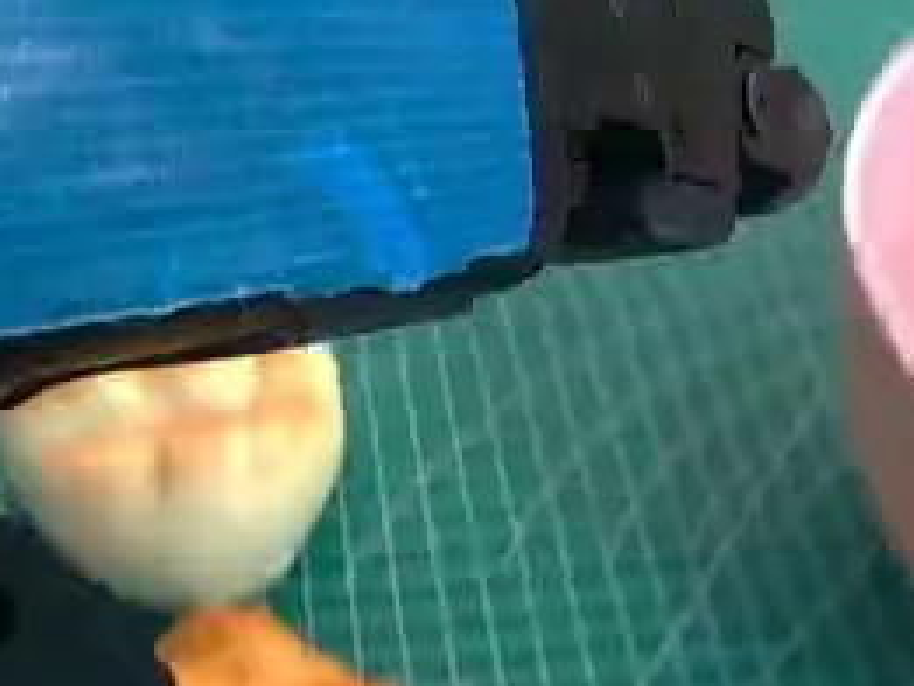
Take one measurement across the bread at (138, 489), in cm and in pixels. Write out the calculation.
Real span ≈ 6.1 cm
Edge pixels: (23, 504), (336, 466)
Span in the image = √((336 - 23)² + (504 - 466)²) = 315 px
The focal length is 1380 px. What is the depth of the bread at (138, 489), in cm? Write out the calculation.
Distance = focal length × real span / span in the image = 1380 × 6.1 / 315 = 26.7 cm
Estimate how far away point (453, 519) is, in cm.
31.8
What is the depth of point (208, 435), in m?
0.263
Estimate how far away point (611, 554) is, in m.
0.315
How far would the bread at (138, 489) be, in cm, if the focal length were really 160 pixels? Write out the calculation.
Distance = focal length × real span / span in the image = 160 × 6.1 / 315 = 3.1 cm
